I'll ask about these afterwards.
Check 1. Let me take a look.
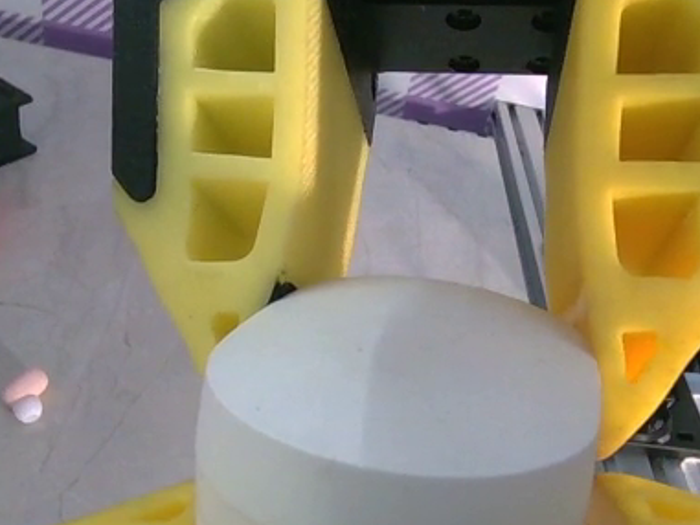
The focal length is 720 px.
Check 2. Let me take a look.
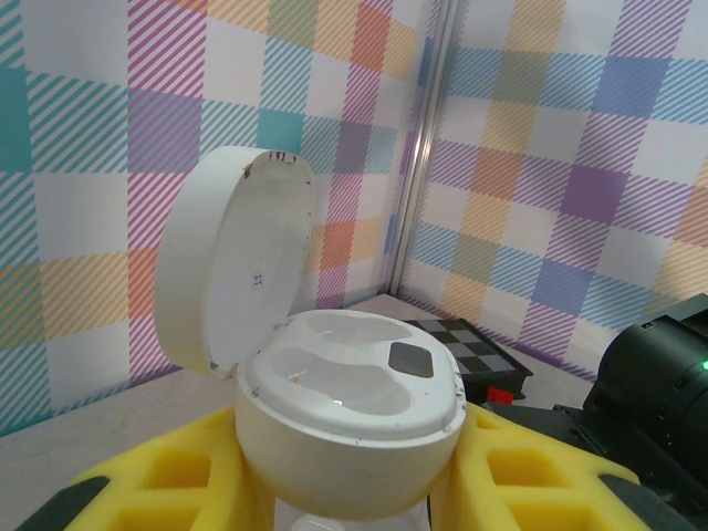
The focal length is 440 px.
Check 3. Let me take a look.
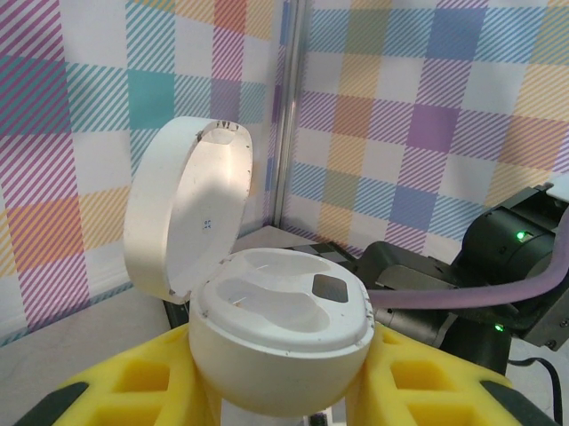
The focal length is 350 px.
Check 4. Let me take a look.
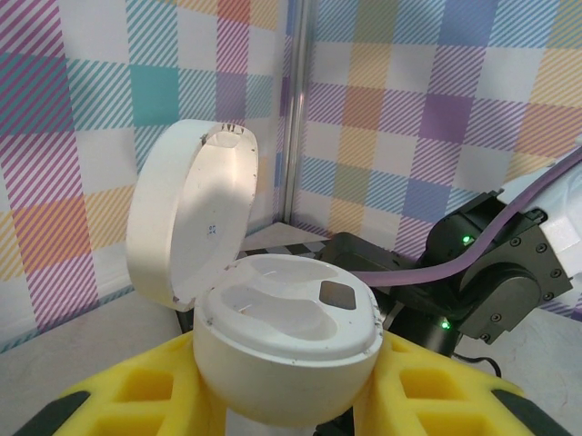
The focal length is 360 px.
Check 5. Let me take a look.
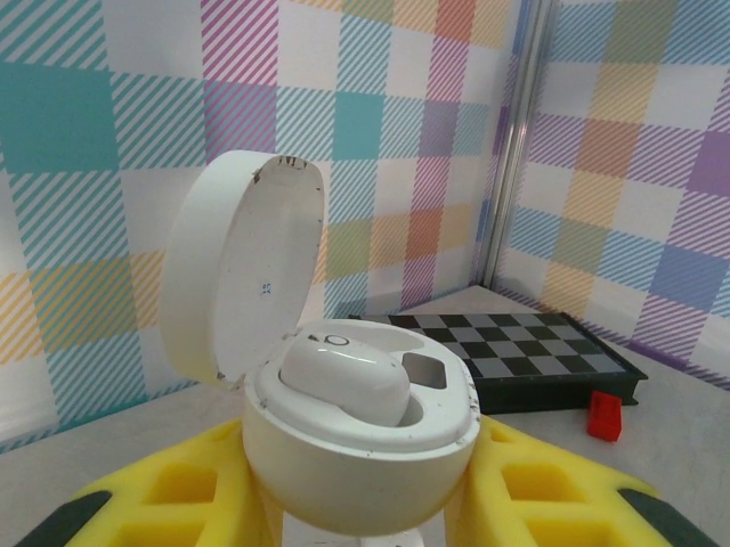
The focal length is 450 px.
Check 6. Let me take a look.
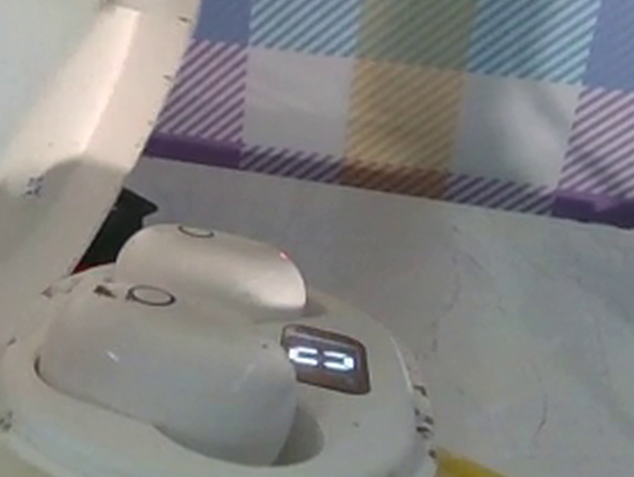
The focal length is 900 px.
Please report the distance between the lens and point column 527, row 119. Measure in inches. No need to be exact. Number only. 29
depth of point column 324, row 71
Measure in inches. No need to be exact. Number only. 29
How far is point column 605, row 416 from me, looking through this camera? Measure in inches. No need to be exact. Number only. 20
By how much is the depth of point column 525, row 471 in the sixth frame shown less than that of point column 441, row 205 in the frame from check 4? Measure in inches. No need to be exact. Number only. 12
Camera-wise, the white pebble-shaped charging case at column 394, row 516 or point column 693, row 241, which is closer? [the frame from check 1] white pebble-shaped charging case at column 394, row 516
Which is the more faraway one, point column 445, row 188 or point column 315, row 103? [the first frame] point column 445, row 188
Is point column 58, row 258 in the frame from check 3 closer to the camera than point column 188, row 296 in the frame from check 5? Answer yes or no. No
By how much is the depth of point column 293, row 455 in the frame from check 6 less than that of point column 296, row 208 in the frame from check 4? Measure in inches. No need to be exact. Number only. 35
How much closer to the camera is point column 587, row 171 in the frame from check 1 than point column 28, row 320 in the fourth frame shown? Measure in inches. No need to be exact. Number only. 15
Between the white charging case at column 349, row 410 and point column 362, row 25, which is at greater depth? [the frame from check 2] point column 362, row 25
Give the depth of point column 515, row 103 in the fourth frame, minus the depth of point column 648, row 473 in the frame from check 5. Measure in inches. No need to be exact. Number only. 7
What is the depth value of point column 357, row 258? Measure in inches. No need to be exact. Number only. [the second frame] 35
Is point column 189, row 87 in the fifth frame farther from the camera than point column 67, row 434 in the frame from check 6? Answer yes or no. Yes
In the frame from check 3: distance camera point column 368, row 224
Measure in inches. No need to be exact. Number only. 33
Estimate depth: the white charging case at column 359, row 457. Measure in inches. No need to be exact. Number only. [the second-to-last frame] 2
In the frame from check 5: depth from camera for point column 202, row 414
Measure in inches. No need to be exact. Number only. 19
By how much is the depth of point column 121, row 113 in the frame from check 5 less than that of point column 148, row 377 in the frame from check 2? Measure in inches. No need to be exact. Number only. 6
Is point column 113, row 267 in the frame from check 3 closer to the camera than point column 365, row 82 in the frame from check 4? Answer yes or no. Yes
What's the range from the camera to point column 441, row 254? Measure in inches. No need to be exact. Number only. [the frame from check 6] 25
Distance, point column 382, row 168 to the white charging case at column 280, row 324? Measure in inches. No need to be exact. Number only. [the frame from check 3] 30
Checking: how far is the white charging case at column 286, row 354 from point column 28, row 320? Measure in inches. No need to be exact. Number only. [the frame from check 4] 22
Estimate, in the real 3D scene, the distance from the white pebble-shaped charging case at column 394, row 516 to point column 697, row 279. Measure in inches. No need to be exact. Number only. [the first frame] 2
